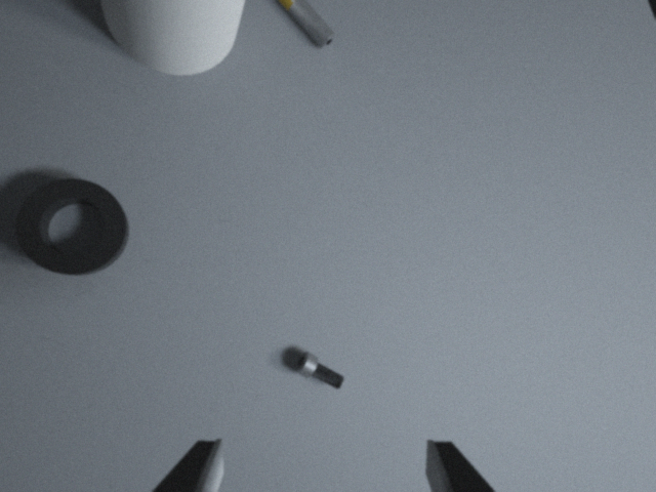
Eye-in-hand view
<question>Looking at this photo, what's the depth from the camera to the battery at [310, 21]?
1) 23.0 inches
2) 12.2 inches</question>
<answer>2)</answer>
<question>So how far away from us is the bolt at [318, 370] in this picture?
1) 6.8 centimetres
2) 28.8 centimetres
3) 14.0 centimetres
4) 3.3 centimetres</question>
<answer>2)</answer>
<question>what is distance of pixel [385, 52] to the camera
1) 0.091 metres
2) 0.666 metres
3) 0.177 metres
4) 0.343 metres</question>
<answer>4)</answer>
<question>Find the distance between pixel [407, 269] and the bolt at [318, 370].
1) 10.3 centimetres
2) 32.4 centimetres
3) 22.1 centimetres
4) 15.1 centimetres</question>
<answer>1)</answer>
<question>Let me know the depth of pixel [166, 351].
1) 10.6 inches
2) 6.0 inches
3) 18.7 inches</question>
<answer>1)</answer>
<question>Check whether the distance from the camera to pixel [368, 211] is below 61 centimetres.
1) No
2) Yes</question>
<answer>2)</answer>
